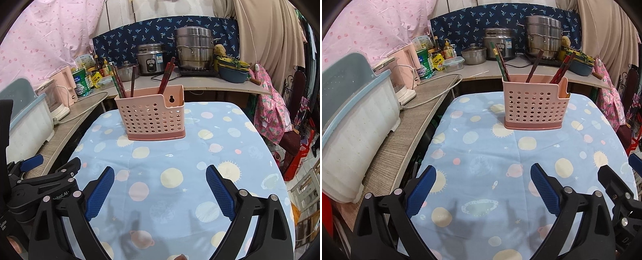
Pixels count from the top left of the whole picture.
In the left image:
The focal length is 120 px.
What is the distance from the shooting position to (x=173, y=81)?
2.375ft

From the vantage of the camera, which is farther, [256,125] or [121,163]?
[256,125]

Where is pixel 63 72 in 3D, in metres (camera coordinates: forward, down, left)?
(0.491, -0.364, 0.571)

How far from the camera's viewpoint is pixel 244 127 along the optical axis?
36.8cm

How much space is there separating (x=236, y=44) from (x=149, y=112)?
3.649 ft

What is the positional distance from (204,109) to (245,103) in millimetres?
536

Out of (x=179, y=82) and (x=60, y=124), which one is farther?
(x=179, y=82)

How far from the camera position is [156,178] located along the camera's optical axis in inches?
10.99

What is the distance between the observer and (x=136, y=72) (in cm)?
85.3

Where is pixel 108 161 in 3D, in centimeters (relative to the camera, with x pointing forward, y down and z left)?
(33.6, 8.0, 15.5)

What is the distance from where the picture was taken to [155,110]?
1.051 ft

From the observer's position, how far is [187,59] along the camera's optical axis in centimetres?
71.5

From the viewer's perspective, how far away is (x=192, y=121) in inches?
16.98

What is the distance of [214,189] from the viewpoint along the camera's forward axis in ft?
0.270

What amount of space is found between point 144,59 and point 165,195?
89.6 centimetres

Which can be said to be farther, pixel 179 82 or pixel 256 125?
pixel 256 125

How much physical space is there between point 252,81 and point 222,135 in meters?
0.736

